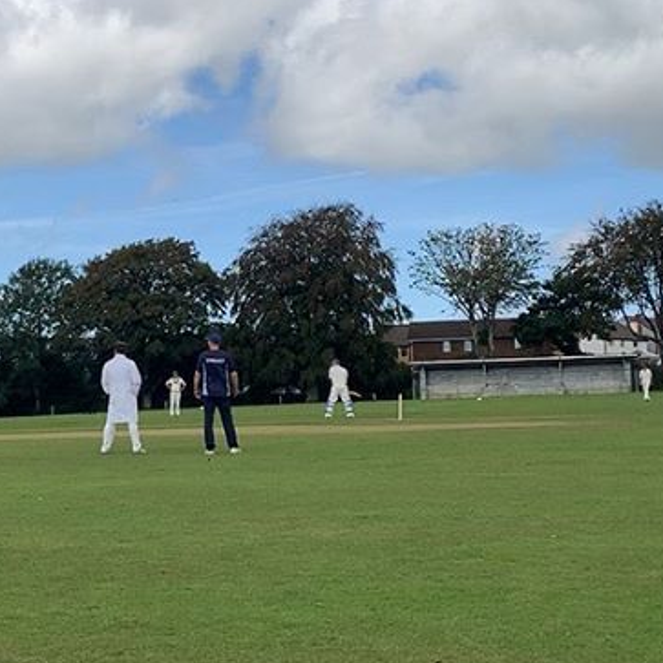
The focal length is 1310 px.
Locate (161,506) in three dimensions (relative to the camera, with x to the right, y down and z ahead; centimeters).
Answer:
(-175, 180, 1330)

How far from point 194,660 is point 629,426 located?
25203 millimetres

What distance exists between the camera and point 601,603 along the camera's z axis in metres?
7.66

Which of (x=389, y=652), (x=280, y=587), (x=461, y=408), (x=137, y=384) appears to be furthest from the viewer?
(x=461, y=408)

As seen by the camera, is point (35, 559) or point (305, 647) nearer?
point (305, 647)

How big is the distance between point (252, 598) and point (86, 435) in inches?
1042

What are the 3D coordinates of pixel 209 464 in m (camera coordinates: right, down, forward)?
(-1.86, 2.03, 19.69)

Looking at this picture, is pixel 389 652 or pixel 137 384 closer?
pixel 389 652

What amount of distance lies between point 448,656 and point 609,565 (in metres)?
2.99

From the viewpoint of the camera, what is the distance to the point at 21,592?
8285 mm

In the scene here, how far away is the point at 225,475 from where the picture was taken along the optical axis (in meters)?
17.4

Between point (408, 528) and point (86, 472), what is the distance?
28.6 feet

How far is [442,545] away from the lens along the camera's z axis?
10.1 metres

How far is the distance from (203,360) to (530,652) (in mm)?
15579

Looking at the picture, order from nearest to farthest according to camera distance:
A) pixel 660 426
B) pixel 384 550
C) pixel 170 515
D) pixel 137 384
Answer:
pixel 384 550 < pixel 170 515 < pixel 137 384 < pixel 660 426

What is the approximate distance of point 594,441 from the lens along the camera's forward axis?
970 inches

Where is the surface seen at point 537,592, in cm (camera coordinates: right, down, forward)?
(126, 160, 801)

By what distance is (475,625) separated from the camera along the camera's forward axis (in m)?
7.08

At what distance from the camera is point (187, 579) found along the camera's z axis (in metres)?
8.64

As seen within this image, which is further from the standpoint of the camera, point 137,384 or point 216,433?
point 216,433

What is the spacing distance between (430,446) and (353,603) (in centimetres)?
1615

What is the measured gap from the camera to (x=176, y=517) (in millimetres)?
12240

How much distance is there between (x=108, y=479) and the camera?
56.5 feet
